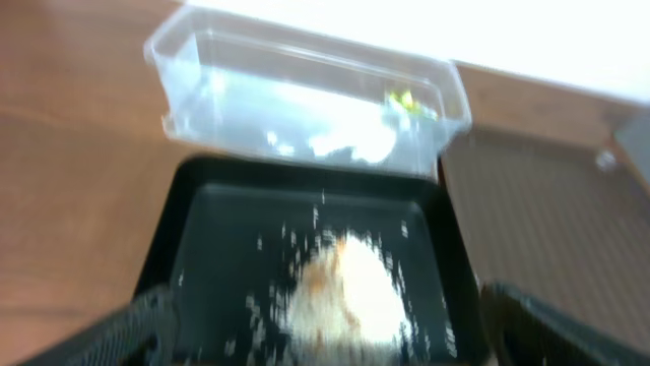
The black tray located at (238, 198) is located 0.26 m from the end effector's fingertips.
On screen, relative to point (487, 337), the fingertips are higher.
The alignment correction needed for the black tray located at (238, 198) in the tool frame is 0.09 m to the left and 0.09 m down.
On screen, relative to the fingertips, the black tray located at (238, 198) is higher.
